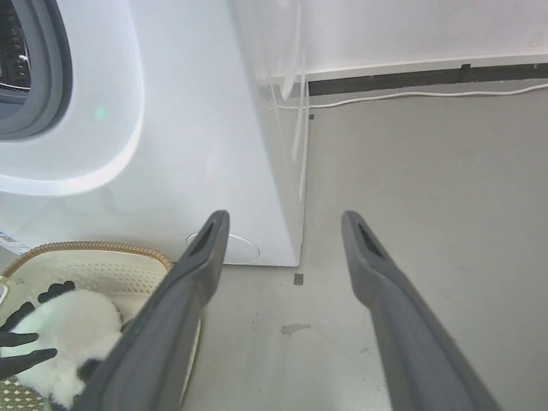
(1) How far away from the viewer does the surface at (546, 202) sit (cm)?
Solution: 49.4 centimeters
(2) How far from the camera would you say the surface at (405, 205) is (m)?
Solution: 0.547 meters
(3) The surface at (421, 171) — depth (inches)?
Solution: 23.0 inches
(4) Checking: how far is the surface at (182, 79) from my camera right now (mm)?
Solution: 236 millimeters
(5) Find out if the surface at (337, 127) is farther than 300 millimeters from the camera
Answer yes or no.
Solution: Yes
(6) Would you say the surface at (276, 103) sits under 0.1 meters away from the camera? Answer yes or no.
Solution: No
